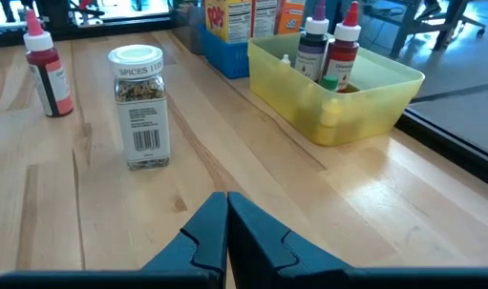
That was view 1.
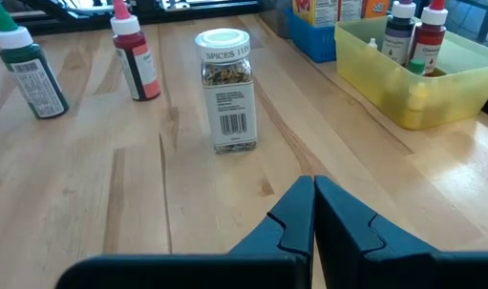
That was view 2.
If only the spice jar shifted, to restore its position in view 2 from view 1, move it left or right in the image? Right
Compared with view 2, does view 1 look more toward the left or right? Right
